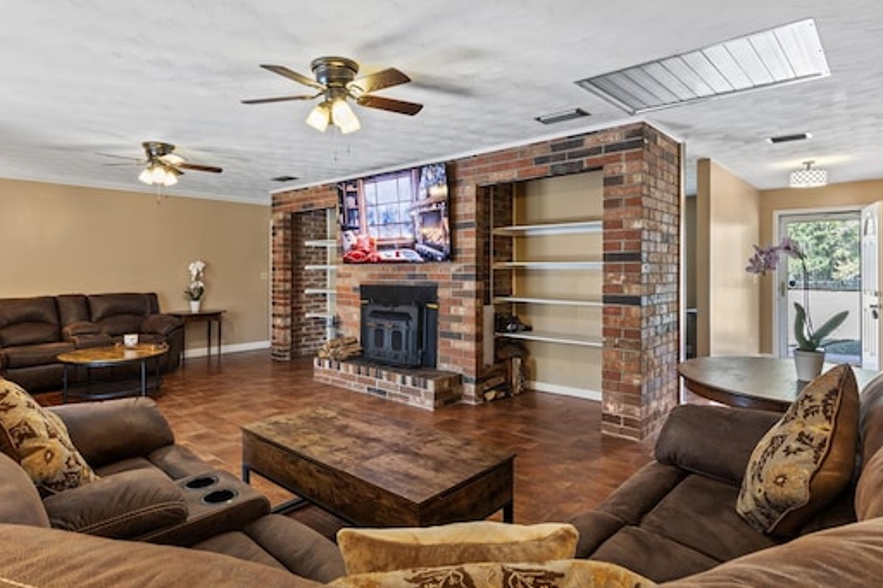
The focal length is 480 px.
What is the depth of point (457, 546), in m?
0.773
